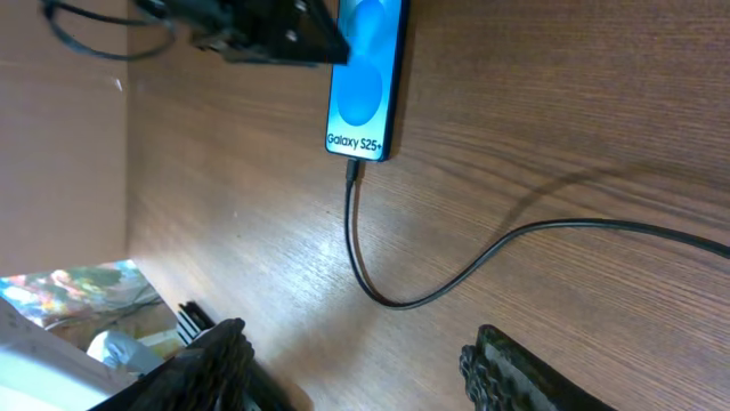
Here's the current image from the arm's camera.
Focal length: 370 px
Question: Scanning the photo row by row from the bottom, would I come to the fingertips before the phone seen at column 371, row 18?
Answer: Yes.

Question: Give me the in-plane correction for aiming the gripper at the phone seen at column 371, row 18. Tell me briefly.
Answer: 0.6 centimeters to the right and 8.4 centimeters up, roughly.

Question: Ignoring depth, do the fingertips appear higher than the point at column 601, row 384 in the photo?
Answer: Yes.

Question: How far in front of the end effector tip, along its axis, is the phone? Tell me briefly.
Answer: 26.8 centimeters in the pointing direction.

